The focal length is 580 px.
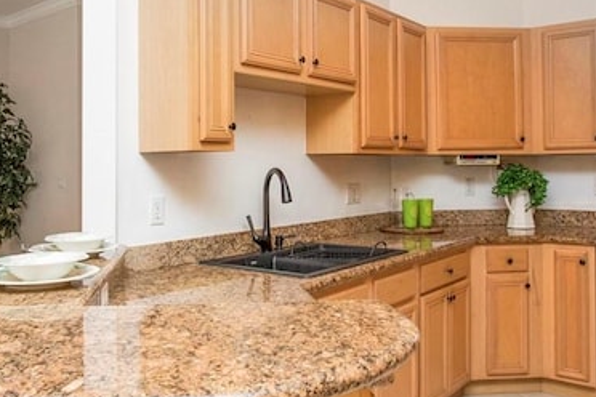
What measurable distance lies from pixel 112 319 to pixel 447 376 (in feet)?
8.10

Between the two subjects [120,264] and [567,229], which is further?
[567,229]

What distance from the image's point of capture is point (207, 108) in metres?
2.09

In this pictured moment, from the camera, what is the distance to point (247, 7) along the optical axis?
7.36 feet

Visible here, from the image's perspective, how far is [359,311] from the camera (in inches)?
48.9

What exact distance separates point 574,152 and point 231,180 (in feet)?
7.54

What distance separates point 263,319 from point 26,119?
18.5 feet

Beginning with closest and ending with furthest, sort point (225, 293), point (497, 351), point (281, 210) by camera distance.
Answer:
1. point (225, 293)
2. point (281, 210)
3. point (497, 351)

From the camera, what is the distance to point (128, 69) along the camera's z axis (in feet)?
7.10

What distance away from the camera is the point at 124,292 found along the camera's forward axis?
71.1 inches

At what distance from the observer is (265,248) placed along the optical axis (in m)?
2.68

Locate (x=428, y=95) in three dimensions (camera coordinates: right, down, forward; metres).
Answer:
(0.79, -0.64, 3.69)

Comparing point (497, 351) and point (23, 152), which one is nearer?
point (497, 351)

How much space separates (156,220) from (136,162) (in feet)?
0.83

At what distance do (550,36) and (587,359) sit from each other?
6.34 ft

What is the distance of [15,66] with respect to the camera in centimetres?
608

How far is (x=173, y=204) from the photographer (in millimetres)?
2377

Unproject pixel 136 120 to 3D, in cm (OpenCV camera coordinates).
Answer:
(-63, -30, 219)

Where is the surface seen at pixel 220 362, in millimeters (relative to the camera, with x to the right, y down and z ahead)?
(-121, 249, 885)

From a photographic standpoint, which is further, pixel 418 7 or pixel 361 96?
pixel 418 7

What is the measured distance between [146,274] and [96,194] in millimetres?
359

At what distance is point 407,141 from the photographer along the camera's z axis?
348 centimetres

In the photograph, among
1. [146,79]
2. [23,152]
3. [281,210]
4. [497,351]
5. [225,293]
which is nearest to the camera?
[225,293]
